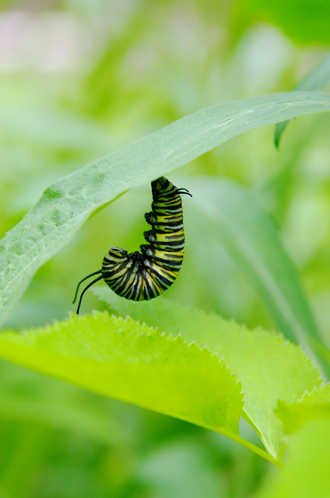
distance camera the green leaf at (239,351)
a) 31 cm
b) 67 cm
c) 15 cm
c) 15 cm
